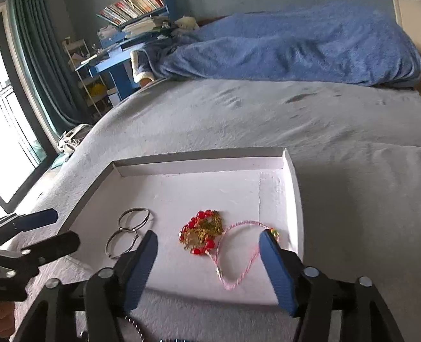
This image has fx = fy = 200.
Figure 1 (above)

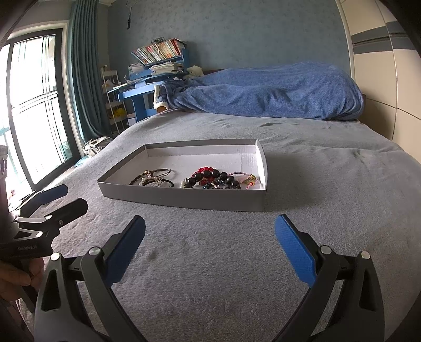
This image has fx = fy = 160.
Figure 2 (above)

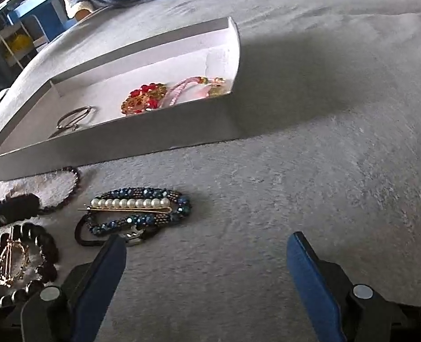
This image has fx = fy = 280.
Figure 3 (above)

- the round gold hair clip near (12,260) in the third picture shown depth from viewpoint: 0.165 m
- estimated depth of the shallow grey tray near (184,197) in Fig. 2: 0.215 m
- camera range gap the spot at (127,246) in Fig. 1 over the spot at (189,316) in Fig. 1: 0.075 m
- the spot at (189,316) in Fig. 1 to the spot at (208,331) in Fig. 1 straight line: 0.024 m
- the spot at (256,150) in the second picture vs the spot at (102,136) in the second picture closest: The spot at (256,150) in the second picture
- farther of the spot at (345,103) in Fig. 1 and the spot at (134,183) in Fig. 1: The spot at (345,103) in Fig. 1
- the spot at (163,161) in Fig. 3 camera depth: 0.197 m
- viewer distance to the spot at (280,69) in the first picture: 0.681 m
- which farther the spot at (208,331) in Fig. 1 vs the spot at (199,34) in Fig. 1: The spot at (199,34) in Fig. 1
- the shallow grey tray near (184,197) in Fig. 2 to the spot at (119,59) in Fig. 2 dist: 2.439 m
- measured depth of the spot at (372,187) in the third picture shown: 0.134 m
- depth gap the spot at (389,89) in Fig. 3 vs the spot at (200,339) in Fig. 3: 0.080 m
